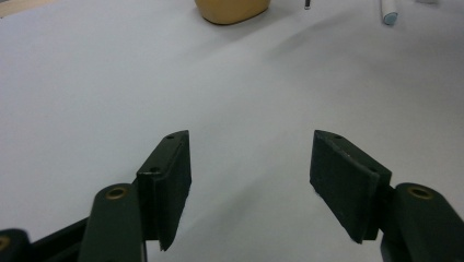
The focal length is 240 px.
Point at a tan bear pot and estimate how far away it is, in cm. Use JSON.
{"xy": [224, 12], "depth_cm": 23.1}
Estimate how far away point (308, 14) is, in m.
0.255
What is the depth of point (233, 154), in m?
0.161
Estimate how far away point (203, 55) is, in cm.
22.1
